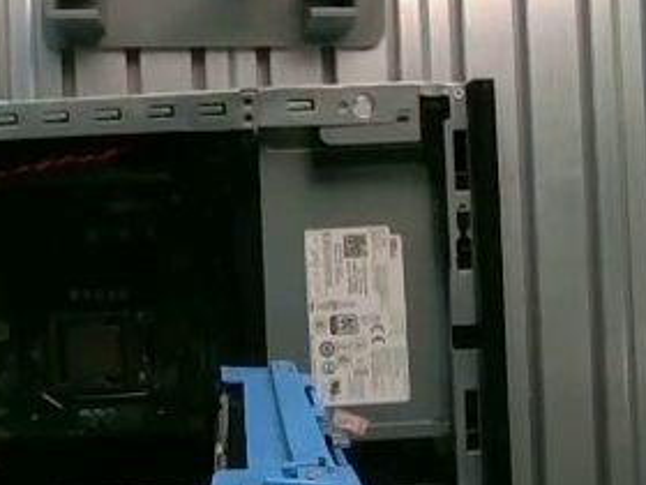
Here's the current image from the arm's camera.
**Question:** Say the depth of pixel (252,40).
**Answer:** About 21.4 in.

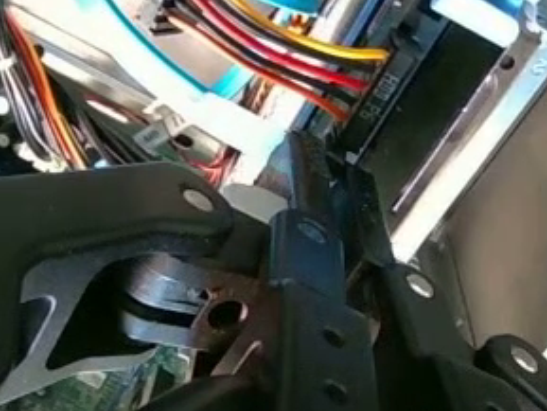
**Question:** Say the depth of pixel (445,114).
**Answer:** About 6.2 in.

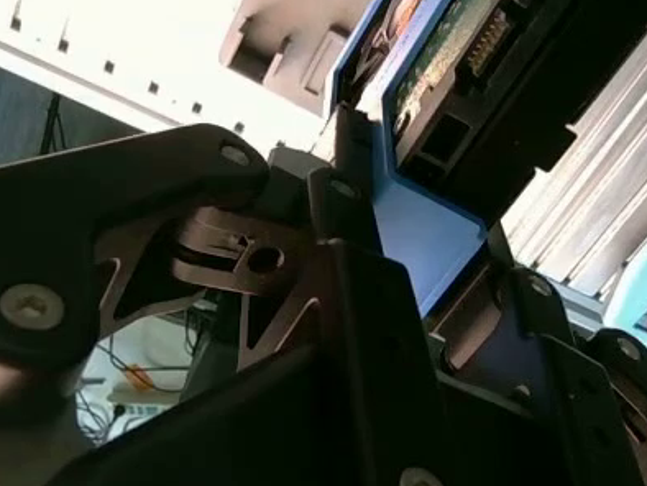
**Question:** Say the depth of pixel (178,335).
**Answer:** About 61.9 in.

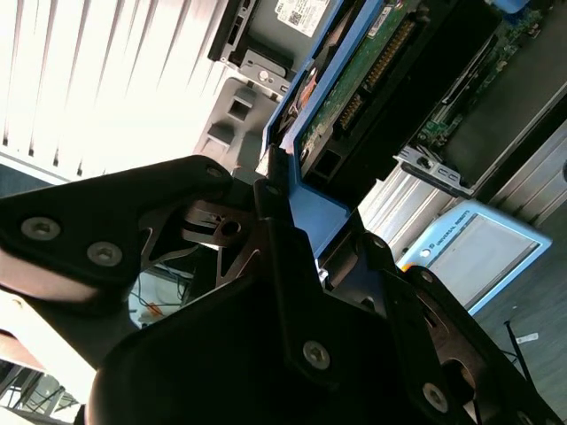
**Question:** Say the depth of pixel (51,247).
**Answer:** About 2.6 in.

